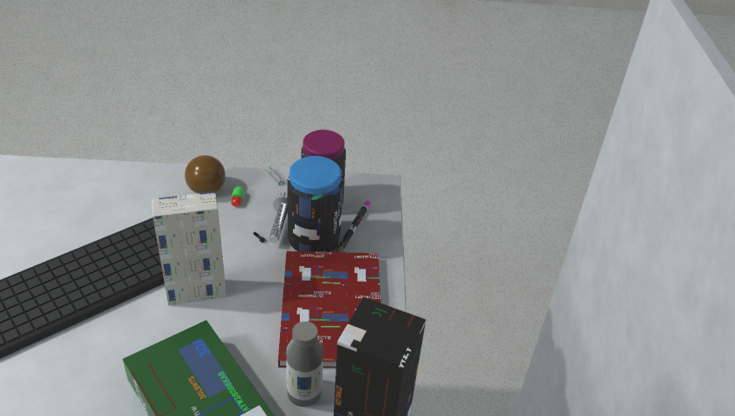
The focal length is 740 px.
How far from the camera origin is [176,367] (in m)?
0.93

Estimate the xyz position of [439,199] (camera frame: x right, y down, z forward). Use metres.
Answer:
(0.255, -0.029, 2.617)

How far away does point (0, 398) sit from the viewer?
937 millimetres

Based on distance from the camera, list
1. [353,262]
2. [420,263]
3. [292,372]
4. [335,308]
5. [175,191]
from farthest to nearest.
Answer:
[420,263]
[175,191]
[353,262]
[335,308]
[292,372]

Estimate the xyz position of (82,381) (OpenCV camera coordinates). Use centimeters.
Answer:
(-36.8, 22.5, 96.2)

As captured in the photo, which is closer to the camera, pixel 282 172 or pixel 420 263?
pixel 282 172

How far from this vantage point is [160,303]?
3.504 ft

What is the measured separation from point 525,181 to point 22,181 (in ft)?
6.16

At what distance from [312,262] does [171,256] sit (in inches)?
8.65

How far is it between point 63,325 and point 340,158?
46.9 cm

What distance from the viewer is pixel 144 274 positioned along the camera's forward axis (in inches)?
42.76

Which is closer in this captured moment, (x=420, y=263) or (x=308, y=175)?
(x=308, y=175)

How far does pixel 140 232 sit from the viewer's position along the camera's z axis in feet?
3.78

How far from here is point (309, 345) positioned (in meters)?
0.89

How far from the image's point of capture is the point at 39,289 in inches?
41.46

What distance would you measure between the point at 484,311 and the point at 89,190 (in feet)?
4.36

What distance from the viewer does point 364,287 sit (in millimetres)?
1096
